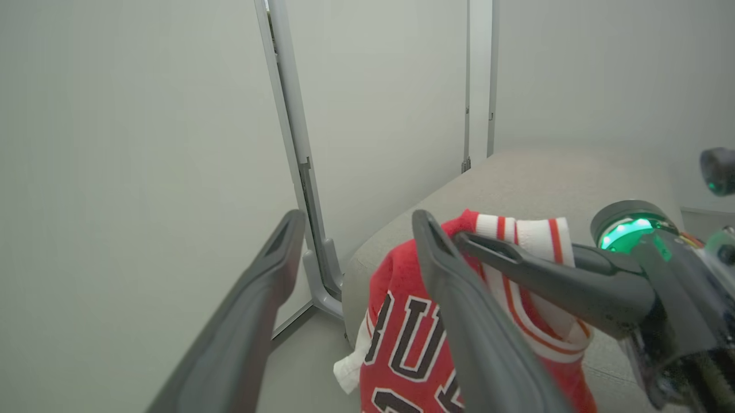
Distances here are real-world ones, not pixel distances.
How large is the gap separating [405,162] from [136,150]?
849mm

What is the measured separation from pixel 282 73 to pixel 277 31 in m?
0.088

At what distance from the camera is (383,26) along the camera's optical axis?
87.6 cm

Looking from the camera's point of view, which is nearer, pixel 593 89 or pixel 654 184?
pixel 654 184

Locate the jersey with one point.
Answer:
(401,343)

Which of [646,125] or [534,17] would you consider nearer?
[646,125]

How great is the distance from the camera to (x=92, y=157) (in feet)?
1.392

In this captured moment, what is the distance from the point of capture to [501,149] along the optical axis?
4.277ft

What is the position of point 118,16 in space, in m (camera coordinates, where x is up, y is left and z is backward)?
(0.287, 0.394, -0.416)

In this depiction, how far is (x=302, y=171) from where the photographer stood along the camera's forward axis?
76.1 centimetres

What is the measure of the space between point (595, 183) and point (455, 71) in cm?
82.7

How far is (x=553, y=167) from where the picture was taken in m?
0.848

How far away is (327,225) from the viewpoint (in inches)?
33.78

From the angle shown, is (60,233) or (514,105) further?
(514,105)

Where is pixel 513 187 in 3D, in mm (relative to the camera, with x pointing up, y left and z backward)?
(30, -386, -738)

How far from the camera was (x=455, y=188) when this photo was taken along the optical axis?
2.669ft

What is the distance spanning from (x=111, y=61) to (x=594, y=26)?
1367 mm

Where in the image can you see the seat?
[545,178]

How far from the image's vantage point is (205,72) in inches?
20.88
